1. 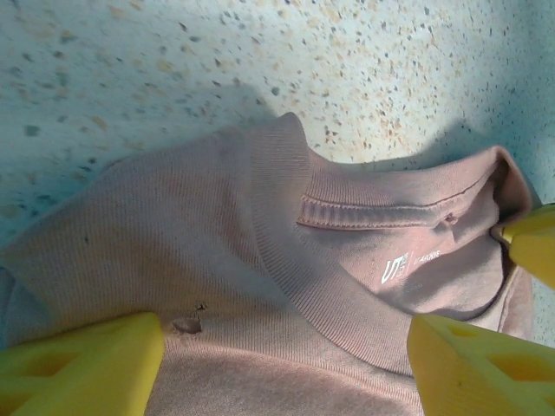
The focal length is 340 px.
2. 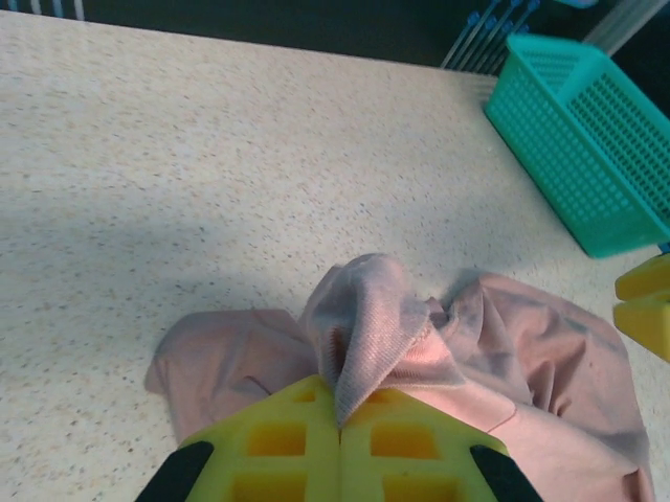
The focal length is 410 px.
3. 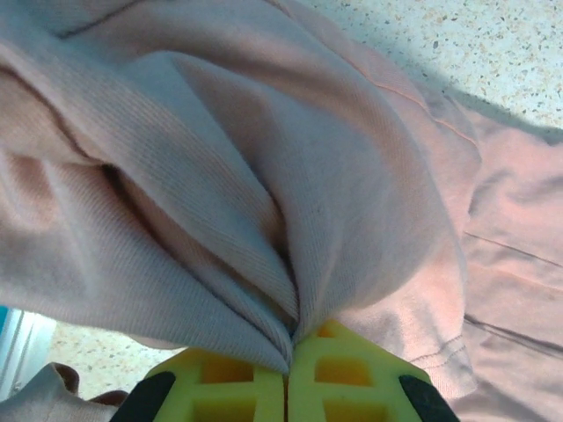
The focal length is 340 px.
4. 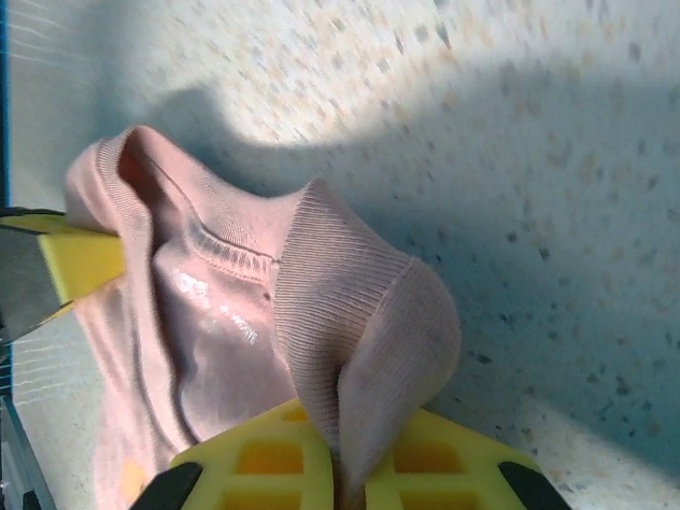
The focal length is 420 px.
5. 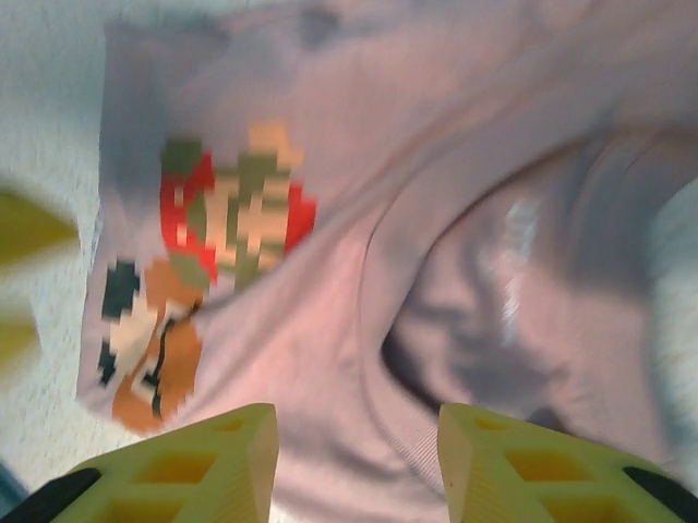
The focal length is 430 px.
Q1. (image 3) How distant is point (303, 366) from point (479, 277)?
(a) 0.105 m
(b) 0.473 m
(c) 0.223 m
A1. (c)

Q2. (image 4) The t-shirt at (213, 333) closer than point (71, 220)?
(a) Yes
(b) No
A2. (a)

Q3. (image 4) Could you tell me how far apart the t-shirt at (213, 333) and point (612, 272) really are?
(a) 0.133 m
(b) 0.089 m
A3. (a)

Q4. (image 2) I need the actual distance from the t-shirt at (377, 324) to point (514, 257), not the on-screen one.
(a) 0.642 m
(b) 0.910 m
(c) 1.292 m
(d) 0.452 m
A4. (d)

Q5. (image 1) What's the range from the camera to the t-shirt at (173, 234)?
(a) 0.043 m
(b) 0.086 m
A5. (b)

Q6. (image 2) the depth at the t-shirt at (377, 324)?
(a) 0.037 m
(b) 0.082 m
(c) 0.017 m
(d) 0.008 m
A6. (b)

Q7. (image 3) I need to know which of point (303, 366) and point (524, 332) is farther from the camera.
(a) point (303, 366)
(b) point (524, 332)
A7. (b)

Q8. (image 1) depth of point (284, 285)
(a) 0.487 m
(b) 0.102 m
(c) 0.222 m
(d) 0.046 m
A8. (b)

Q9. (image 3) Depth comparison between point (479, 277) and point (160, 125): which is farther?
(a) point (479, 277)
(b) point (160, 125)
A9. (a)

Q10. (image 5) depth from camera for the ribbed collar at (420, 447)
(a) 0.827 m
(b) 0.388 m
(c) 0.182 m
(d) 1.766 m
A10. (c)

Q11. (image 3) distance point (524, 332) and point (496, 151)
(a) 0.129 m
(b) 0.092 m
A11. (a)

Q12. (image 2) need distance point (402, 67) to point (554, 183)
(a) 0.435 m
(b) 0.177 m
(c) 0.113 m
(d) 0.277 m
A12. (d)

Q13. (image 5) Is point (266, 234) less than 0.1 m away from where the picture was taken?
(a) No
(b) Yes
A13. (a)

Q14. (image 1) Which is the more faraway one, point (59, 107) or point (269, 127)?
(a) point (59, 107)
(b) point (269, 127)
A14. (b)

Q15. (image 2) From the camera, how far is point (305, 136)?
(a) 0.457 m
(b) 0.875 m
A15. (a)

